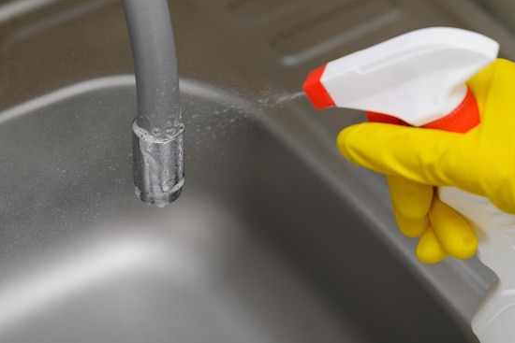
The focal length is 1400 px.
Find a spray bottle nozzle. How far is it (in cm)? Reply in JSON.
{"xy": [408, 78], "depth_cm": 68.6}
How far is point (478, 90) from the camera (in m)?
0.71
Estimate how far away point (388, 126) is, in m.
0.70
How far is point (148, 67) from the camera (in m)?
0.68
